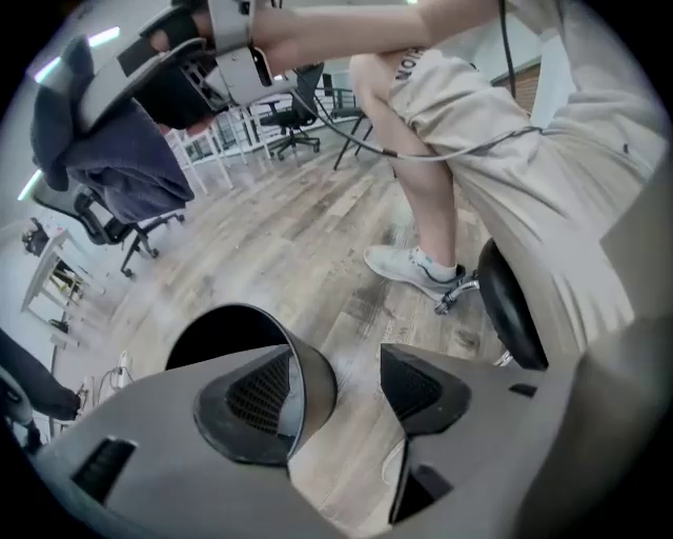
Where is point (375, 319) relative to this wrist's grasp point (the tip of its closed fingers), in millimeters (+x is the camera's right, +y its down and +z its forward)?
(97, 85, 309)

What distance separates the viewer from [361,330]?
406 millimetres

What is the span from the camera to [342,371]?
348 mm

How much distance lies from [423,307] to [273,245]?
1.959 ft

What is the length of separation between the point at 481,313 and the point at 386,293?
1.017ft

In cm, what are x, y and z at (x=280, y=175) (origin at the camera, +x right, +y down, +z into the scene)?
(-46.6, -76.4, 114.3)

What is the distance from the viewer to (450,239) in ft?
1.06

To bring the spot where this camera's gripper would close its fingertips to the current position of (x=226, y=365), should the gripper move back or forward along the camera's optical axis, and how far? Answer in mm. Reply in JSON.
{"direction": "back", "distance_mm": 50}

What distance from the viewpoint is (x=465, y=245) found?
55.1 centimetres

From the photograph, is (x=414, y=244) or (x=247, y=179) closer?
(x=414, y=244)

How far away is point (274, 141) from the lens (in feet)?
6.95

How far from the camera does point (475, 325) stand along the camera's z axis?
1.183 feet

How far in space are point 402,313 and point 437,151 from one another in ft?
1.27

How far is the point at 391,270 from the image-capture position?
1.553ft

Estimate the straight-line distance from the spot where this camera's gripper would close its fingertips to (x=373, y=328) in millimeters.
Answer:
325

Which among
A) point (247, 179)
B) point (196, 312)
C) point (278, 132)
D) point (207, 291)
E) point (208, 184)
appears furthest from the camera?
point (278, 132)

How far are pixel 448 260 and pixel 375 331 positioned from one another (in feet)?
0.85

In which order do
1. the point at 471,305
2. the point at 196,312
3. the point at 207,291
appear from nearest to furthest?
the point at 471,305 → the point at 196,312 → the point at 207,291

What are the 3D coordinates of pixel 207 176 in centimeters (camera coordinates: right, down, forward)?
(-190.2, -136.0, 174.4)

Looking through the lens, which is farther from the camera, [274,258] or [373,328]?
[274,258]

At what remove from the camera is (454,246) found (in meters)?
0.34

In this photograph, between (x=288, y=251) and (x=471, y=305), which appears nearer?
(x=471, y=305)

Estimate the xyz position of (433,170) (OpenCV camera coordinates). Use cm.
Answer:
(17.6, -18.2, 23.8)

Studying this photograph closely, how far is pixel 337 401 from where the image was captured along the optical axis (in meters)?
0.30

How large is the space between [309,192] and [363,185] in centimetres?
32.0

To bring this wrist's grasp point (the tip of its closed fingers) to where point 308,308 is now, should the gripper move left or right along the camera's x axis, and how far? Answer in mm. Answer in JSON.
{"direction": "left", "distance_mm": 94}

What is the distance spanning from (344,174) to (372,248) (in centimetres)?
75.3
